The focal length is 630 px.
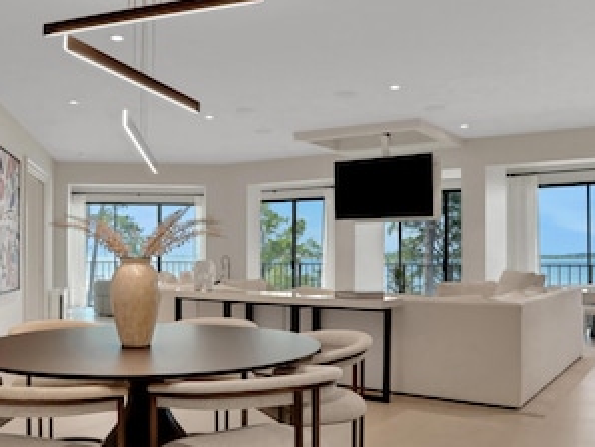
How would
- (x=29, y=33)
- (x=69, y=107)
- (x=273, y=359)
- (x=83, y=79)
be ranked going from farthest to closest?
(x=69, y=107)
(x=83, y=79)
(x=29, y=33)
(x=273, y=359)

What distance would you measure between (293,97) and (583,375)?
12.2ft

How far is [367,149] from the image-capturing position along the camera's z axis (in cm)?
785

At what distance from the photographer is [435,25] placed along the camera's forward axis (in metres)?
4.45

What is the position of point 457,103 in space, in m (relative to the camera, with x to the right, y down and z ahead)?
(1.62, -1.23, 6.73)

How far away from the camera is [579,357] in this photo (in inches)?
267

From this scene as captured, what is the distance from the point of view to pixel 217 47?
15.6ft

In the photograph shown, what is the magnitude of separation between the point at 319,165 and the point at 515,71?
4.71 metres

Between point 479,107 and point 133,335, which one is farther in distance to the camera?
point 479,107

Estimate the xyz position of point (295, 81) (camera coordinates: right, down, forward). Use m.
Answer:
(-0.04, -1.27, 5.74)

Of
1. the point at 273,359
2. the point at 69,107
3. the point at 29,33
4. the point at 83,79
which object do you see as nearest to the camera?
the point at 273,359

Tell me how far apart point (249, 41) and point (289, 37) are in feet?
0.98

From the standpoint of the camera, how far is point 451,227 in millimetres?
10363

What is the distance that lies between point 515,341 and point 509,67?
2328mm

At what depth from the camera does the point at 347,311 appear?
5.20m

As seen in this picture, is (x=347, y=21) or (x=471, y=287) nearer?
(x=347, y=21)

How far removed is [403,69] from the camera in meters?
5.45

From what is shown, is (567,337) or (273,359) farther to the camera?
(567,337)

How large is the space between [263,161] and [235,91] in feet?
14.7

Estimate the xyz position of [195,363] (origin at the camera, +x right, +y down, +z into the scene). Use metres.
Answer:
(-0.37, 0.50, 2.19)

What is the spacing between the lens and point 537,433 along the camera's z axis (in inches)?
157

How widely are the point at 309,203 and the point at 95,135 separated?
4377 mm

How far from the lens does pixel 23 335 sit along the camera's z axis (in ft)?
9.22
